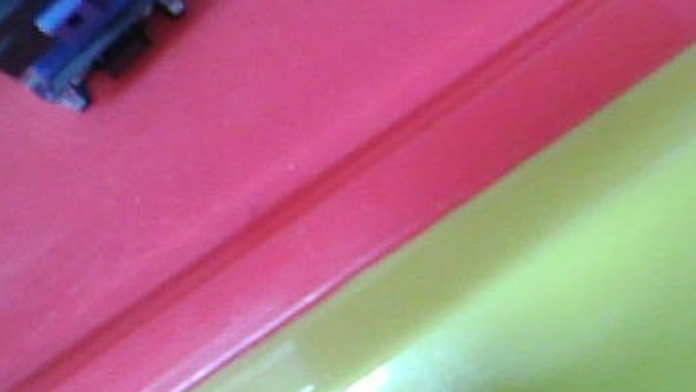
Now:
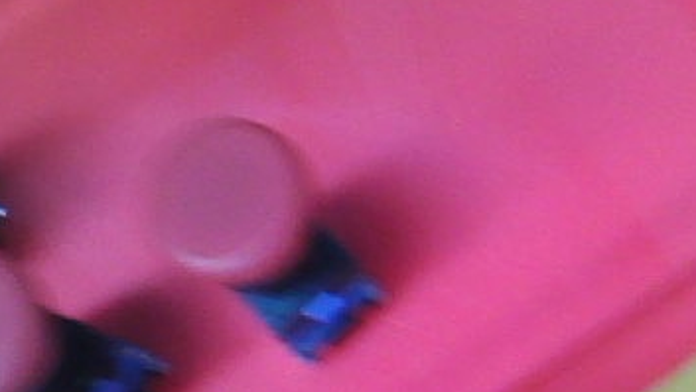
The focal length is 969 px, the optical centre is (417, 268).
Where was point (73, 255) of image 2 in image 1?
out of view
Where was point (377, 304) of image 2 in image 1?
[178, 16]
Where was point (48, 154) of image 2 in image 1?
out of view
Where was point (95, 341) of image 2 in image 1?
out of view
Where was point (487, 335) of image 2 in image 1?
[342, 61]
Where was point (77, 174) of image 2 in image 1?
out of view
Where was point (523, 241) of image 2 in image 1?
out of view
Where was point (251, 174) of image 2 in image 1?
out of view
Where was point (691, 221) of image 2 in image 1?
out of view
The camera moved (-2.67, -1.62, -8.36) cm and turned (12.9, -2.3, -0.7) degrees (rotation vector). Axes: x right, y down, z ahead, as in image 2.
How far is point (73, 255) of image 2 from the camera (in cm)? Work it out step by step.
Match in image 1: out of view, so can't triangulate
Depth: about 29.7 cm
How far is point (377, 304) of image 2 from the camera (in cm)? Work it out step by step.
Match in image 1: (178, 16)
Lens distortion: small
Corrected for the turn = (178, 16) rotated by (-12.9, 2.3, 0.7) degrees = (228, 238)
Disparity in x = 228 - 377 = -149 px
Pixels from centre = 228 - 417 = -189 px
Depth = (focal length * move right - pixels from centre * move ahead) / disparity = (969 * (-2.67) - (-189) * (-8.36)) / (-149) = (-2587.23 - 1580.04) / (-149) = -4167.27 / (-149) = 28.0 cm
